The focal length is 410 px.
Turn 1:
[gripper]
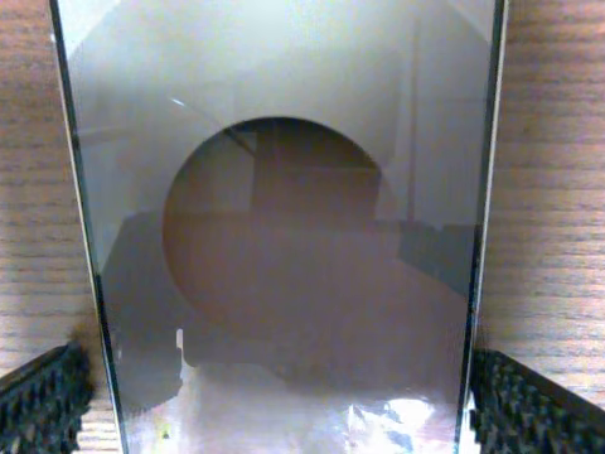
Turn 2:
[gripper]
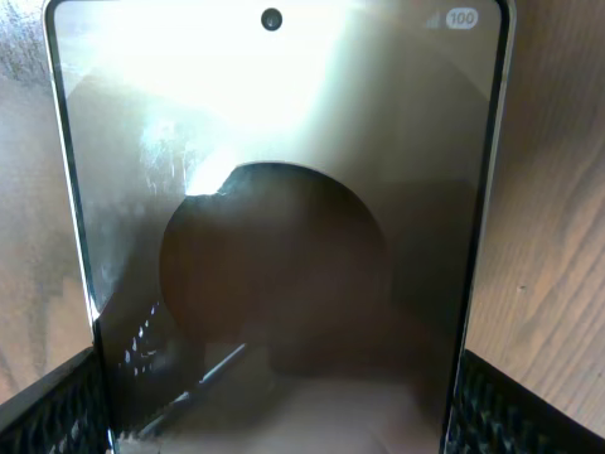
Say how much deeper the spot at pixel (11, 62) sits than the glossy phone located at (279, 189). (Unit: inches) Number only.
1.6
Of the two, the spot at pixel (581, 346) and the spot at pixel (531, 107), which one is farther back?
spot at pixel (581, 346)
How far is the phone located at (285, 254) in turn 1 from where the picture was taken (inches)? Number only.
3.4
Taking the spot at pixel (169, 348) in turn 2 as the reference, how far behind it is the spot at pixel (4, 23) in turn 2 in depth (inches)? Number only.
1.1
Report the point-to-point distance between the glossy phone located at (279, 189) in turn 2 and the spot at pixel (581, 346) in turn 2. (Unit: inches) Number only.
10.6
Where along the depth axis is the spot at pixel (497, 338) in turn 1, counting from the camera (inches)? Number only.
3.8
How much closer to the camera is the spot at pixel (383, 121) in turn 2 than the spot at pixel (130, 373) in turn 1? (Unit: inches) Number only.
0.8
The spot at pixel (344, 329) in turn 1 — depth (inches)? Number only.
3.7
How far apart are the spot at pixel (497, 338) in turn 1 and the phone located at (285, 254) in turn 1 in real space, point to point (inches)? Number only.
2.1
